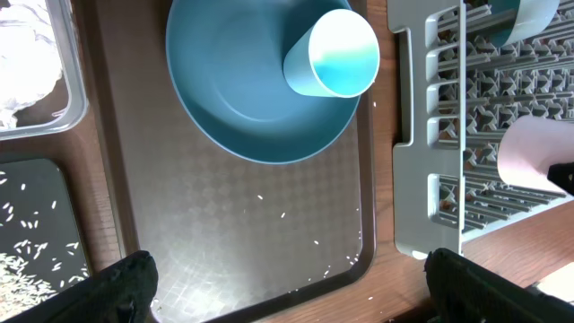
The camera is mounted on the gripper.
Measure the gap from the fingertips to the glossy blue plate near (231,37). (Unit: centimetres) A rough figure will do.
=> 27
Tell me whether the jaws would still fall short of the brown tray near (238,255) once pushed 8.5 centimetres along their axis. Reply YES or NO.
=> YES
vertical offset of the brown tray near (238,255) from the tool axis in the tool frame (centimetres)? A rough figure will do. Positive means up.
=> -17
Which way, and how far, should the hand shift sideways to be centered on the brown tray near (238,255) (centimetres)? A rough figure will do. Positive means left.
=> 6
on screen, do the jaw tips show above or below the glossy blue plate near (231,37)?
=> below
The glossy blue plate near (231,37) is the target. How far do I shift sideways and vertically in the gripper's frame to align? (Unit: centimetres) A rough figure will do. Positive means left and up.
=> (6, 6)
